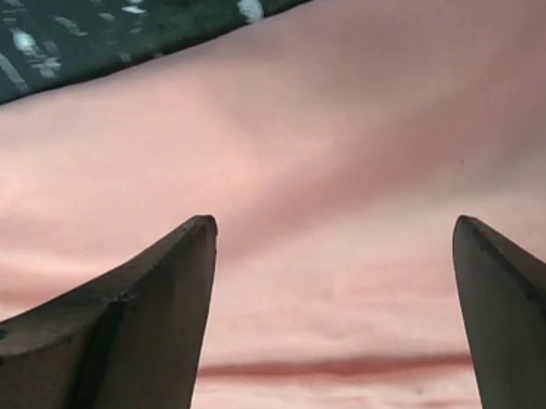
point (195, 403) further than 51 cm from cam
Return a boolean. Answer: False
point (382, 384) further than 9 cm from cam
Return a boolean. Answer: True
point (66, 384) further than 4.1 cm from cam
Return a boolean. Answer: True
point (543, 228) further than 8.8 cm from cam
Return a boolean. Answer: True
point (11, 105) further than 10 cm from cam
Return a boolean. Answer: True
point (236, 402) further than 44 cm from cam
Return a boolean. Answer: False
